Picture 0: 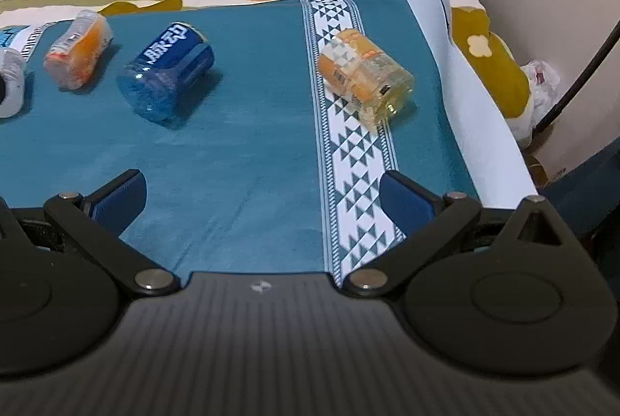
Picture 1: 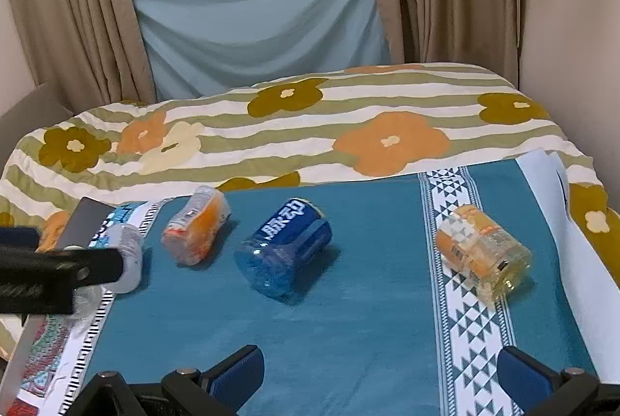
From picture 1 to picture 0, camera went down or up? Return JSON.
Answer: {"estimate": "down"}
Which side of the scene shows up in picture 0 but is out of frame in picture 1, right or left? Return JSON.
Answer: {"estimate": "right"}
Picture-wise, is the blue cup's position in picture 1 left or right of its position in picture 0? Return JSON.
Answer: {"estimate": "right"}
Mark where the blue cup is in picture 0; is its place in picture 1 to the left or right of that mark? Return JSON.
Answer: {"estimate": "right"}
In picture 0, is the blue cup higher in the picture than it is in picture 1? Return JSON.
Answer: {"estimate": "yes"}
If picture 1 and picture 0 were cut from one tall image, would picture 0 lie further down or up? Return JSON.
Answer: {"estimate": "down"}
